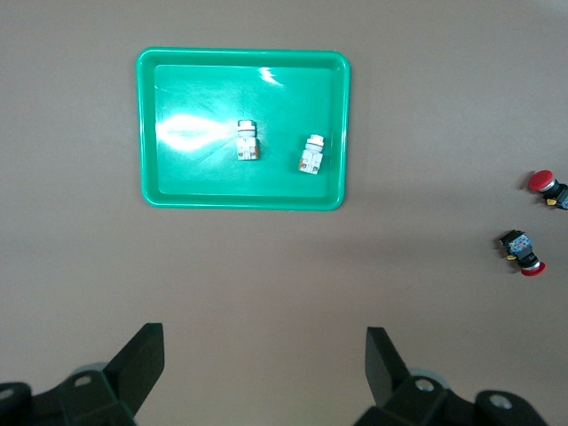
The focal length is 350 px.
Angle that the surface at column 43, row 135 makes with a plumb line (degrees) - 90°
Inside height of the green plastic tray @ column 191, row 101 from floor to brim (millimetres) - 20 millimeters
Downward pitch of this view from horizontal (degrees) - 80°
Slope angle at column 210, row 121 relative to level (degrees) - 0°
